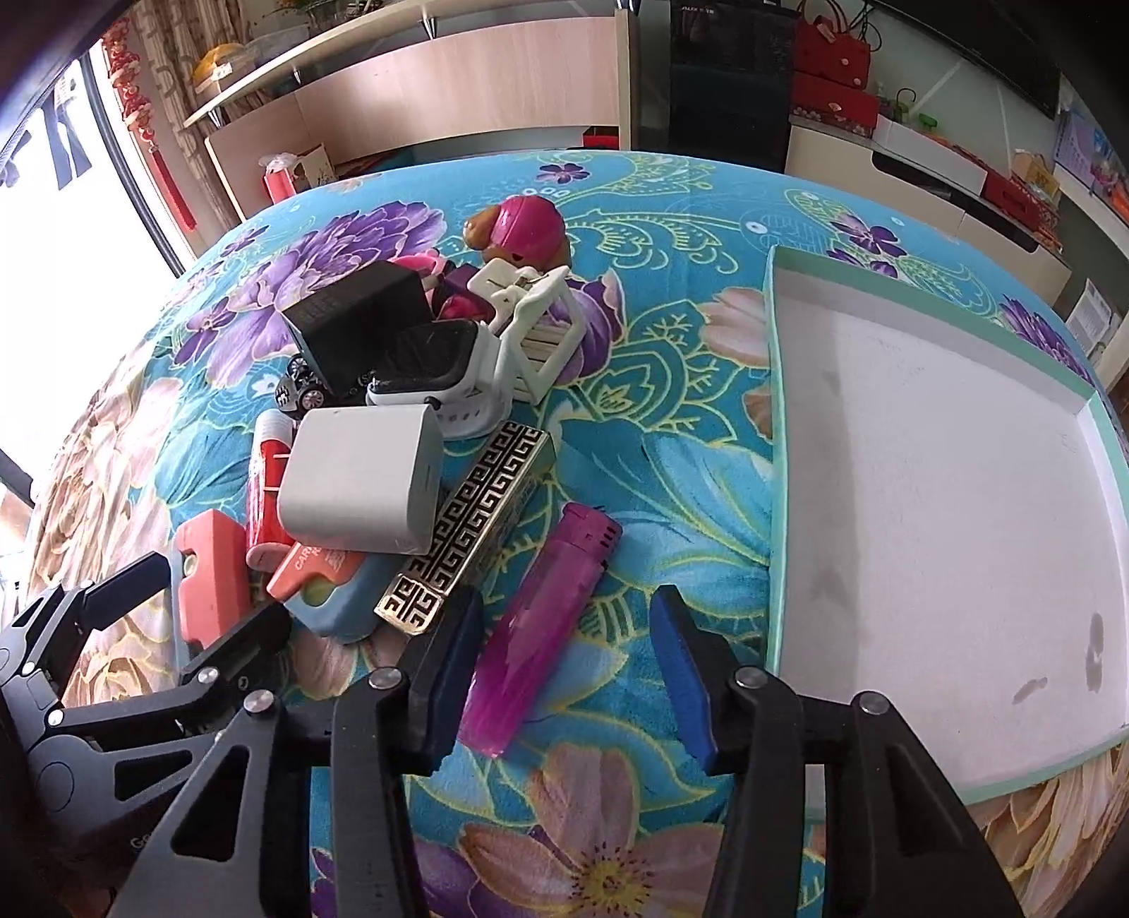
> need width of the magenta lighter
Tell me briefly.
About 20 millimeters across.
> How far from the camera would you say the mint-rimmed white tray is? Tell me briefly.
Approximately 119 millimeters.
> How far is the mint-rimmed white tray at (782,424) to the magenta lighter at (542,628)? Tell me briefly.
94 millimeters
